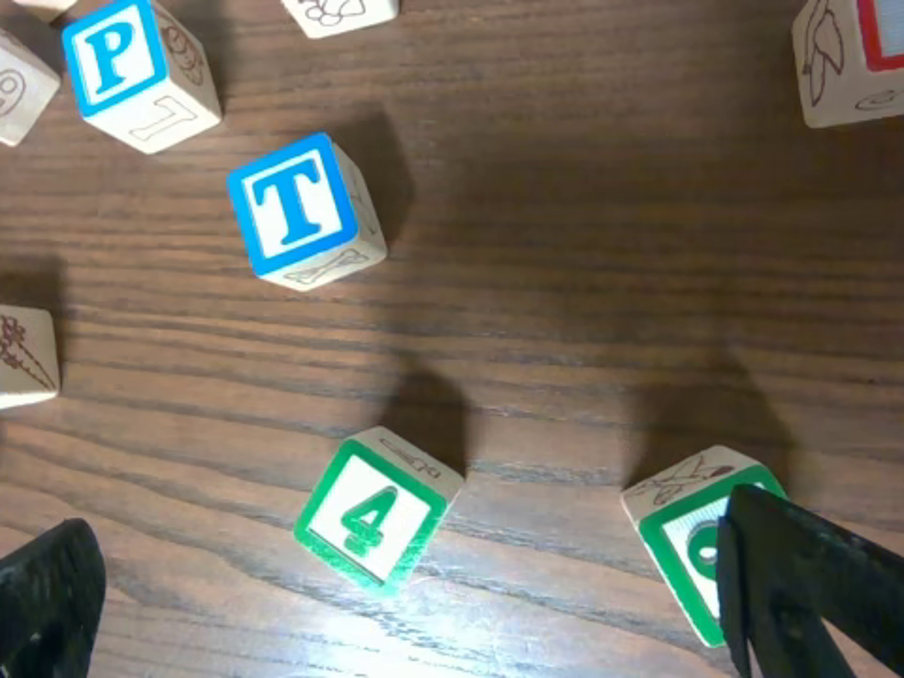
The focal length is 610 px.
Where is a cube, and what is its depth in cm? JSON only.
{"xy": [375, 509], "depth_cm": 14.7}
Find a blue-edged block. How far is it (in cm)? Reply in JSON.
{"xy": [300, 196], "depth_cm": 15.6}
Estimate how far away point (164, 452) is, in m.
0.196
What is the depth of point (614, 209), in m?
0.167
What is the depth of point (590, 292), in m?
0.167
